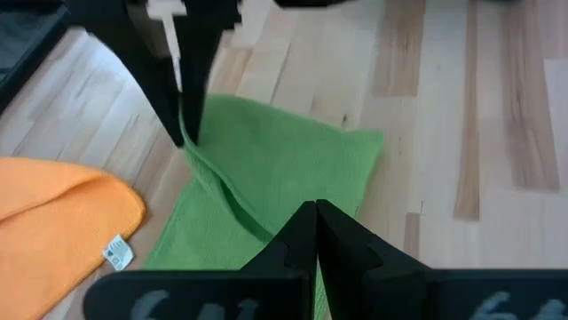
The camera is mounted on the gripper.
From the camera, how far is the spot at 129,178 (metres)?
The depth is 0.293 metres.

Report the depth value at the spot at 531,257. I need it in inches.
I'd say 6.6 inches.

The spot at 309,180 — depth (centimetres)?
Looks like 22.8 centimetres.

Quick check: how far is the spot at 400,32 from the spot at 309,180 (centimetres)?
My estimate is 17.5 centimetres.

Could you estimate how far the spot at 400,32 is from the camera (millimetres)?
Roughly 276 millimetres.

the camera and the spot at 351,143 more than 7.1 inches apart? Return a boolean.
true

